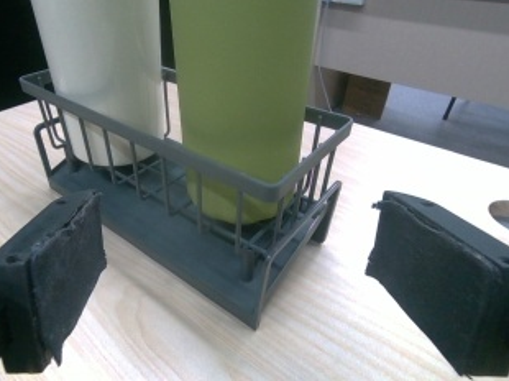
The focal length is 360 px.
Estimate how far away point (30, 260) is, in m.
0.065
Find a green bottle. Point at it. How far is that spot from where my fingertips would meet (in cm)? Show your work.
Where the fingertips would meet: pixel (232, 211), depth ≈ 11.2 cm
Green bottle: pixel (245, 27), depth ≈ 14.6 cm
Ahead = object depth − fingertip depth = 14.6 − 11.2 = 3.4 cm
Right of the fingertips ≈ 0.8 cm
Down from the fingertips ≈ -7.3 cm
Total distance = √(ahead² + right² + down²) = √(3.4² + 0.8² + (-7.3)²) = 8.1 cm
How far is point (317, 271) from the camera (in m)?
0.248
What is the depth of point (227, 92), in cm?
16.4
